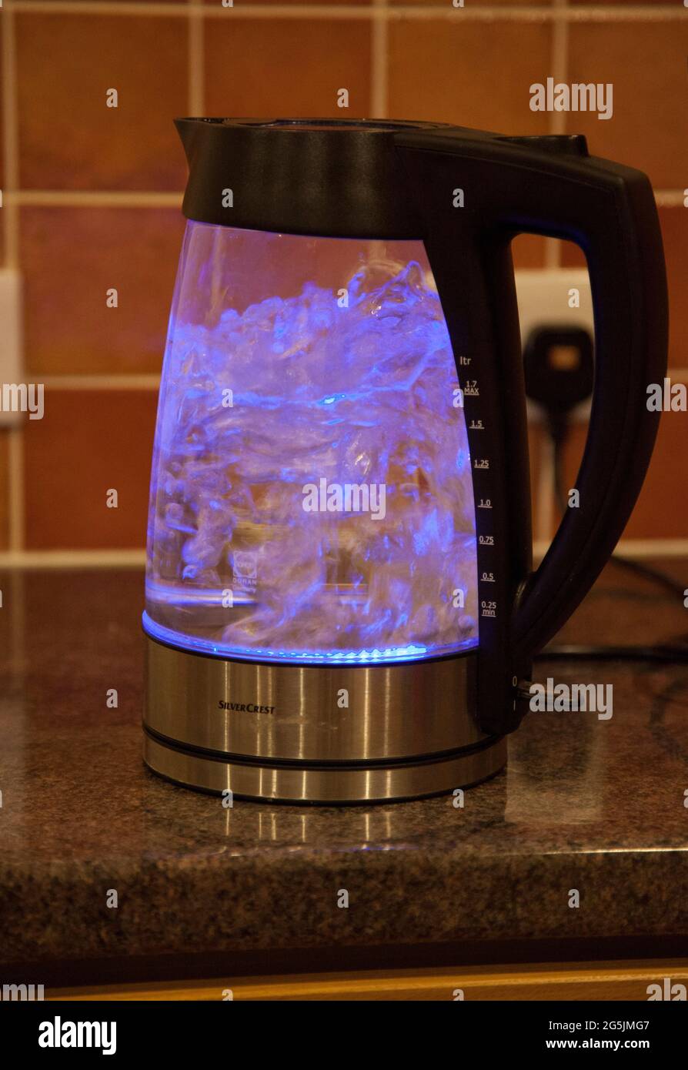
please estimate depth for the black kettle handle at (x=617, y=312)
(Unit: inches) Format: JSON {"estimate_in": 29.1}
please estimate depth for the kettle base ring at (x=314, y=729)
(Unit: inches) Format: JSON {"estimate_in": 31.0}
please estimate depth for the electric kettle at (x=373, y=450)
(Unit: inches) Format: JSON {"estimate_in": 30.7}
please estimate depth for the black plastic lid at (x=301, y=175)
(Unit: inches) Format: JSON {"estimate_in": 29.8}
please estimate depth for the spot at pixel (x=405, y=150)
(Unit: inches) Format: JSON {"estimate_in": 29.7}
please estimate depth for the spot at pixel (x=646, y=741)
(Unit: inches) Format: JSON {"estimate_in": 35.3}
